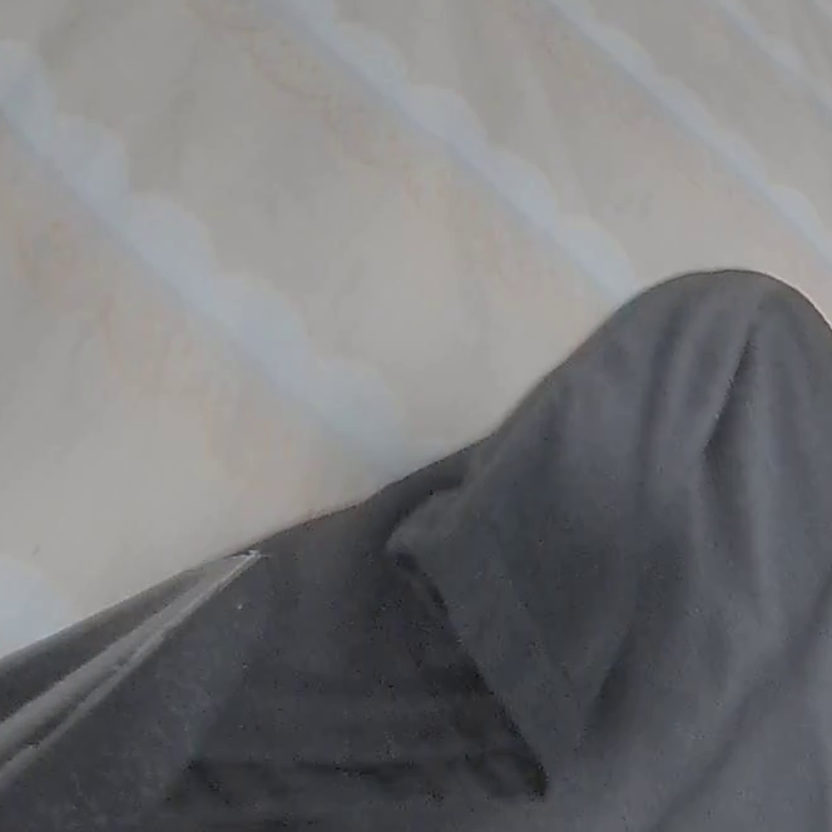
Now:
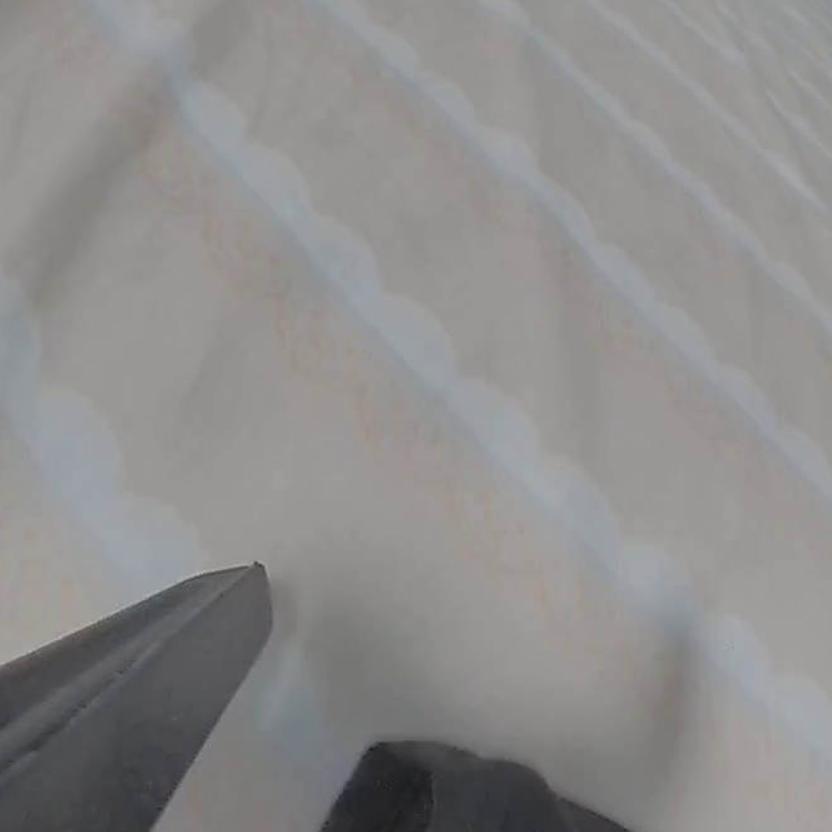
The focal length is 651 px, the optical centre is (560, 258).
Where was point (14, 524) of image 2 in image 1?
out of view
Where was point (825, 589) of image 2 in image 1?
out of view
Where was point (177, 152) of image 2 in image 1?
out of view
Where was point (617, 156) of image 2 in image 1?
out of view
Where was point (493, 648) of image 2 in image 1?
out of view
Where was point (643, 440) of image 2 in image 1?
out of view
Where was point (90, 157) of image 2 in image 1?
out of view
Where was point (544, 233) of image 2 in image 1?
out of view
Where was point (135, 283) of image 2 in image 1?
out of view
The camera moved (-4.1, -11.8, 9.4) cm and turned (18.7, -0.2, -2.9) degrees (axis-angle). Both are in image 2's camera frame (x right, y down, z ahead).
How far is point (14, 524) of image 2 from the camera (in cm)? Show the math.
Same point in image 1: out of view, so can't triangulate
Depth by eye ≈ 8.8 cm
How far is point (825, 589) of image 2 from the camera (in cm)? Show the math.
Same point in image 1: out of view, so can't triangulate
Depth by eye ≈ 17.2 cm
